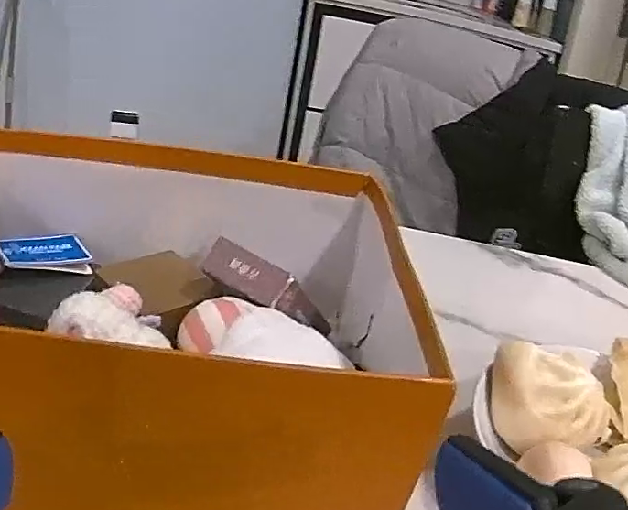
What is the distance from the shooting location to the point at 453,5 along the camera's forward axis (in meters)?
2.309

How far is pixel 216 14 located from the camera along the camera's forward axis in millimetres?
1821

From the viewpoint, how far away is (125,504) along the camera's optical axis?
270 mm

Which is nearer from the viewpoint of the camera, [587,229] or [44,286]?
[44,286]

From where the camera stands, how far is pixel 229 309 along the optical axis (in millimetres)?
362

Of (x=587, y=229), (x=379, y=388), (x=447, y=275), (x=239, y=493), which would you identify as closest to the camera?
(x=379, y=388)

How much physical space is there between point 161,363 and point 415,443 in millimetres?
105

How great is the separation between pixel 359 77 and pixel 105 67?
1109 mm

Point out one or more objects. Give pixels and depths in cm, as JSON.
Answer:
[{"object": "orange box", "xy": [101, 439], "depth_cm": 25.0}, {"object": "blue card", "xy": [46, 251], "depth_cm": 40.7}, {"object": "white plush", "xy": [105, 320], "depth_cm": 31.2}, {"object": "pink-striped plush", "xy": [247, 333], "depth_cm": 34.0}]

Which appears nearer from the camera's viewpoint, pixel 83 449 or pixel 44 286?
pixel 83 449

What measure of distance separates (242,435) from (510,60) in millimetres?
845

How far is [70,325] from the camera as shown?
0.298 meters

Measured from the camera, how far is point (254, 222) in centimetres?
44.4

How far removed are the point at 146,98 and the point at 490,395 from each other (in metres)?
1.739

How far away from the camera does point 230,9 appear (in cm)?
181.6

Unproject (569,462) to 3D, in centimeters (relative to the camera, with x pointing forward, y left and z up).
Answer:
(32.2, -13.2, -10.3)

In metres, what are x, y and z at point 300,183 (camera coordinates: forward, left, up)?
(0.434, 0.008, 0.045)

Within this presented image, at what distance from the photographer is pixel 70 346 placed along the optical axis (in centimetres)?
23.0
